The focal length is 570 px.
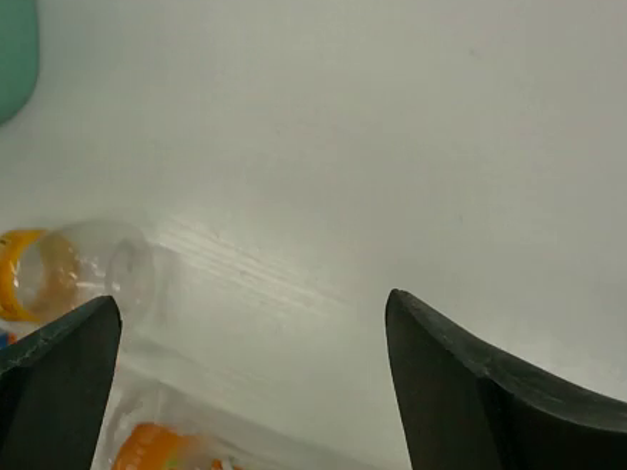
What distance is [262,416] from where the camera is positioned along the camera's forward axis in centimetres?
31.8

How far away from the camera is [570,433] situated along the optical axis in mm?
63

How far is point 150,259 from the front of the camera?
1.153 ft

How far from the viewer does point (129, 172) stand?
0.37 metres

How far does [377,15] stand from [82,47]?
0.21 m

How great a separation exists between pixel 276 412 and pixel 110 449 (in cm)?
9.2

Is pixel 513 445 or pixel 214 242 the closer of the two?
pixel 513 445

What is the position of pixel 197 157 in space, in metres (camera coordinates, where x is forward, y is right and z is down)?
(0.364, -0.076, -0.050)

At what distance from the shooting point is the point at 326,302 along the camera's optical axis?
1.081 ft

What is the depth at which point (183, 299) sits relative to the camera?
1.120 feet

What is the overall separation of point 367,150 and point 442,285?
0.09m

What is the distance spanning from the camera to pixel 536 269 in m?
0.32

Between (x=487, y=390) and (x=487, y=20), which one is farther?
(x=487, y=20)

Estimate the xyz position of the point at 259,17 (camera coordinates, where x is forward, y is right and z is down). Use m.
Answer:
(0.385, -0.038, -0.149)

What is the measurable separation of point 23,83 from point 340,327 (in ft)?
0.90

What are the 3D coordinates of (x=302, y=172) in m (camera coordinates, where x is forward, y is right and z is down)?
(0.352, -0.008, -0.039)

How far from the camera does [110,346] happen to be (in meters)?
0.14

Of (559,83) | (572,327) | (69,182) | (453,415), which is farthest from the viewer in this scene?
(69,182)

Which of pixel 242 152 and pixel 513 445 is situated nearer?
pixel 513 445

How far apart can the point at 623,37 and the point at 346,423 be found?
0.28m

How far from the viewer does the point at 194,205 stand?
0.36 meters

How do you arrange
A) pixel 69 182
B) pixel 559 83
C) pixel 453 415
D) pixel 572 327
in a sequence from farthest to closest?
pixel 69 182 > pixel 559 83 > pixel 572 327 > pixel 453 415

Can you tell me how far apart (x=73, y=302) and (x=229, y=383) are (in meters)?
0.10
